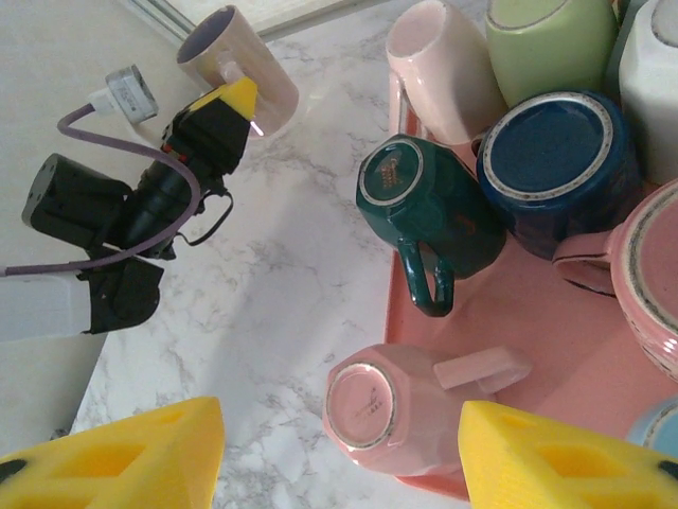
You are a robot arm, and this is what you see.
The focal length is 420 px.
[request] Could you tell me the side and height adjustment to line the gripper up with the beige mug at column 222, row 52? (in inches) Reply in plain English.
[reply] 4.6 inches left and 3.4 inches up to line up with the beige mug at column 222, row 52.
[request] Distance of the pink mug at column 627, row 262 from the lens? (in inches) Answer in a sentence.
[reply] The pink mug at column 627, row 262 sits about 6.7 inches away.
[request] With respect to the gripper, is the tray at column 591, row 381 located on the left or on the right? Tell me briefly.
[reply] Confirmed: right.
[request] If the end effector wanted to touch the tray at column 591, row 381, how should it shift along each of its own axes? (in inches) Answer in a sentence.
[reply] Using the gripper's own axes, the move from the fingertips to the tray at column 591, row 381 is 6.2 inches right, 4.3 inches down and 5.4 inches forward.
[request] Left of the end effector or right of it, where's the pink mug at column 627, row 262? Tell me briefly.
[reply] Confirmed: right.
